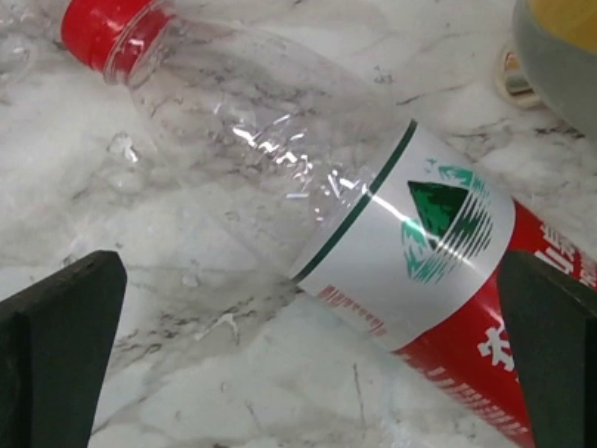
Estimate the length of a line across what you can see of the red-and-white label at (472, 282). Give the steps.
Real size ≈ 5.6 cm
Edges: (409, 363), (528, 212)
Size in the image = √((528 - 409)² + (363 - 212)²) = 192 px
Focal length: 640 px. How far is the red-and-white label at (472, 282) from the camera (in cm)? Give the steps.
Distance from the camera = focal length × real size / size in the image = 640 × 5.6 / 192 = 18.7 cm
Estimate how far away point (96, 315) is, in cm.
13.2
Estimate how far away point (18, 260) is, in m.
0.221
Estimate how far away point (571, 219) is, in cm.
24.6
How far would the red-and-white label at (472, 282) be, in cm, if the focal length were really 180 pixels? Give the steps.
Distance from the camera = focal length × real size / size in the image = 180 × 5.6 / 192 = 5.2 cm
